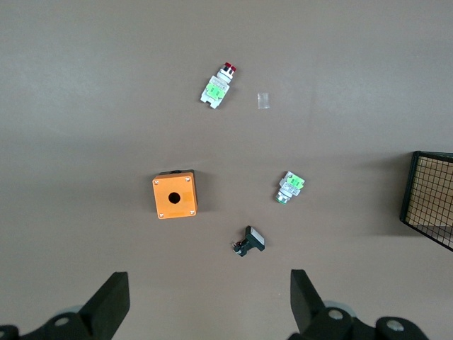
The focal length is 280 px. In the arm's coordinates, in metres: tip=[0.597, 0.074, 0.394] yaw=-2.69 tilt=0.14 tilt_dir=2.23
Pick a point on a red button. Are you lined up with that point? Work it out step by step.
Red button: pixel (216, 88)
Going straight down, the gripper lands at: (217, 159)
Offset right in the picture: about 0.000 m
Offset up in the picture: about 0.137 m
Picture right, in the arm's axes = (cos(yaw), sin(yaw)) = (cos(-2.69), sin(-2.69)) = (-0.900, -0.436)
Picture up, in the arm's axes = (-sin(yaw), cos(yaw)) = (0.436, -0.900)
Move = offset right * picture right + offset up * picture up = 0.000 * (-0.900, -0.436) + 0.137 * (0.436, -0.900) = (0.060, -0.123) m
Target = tip + move = (0.597, 0.074) + (0.060, -0.123) = (0.657, -0.049) m
Distance to move = sqrt(0.060^2 + (-0.123)^2) = 0.137 m
Lined up (within 0.02 m)? 0.137 >= 0.02, so no
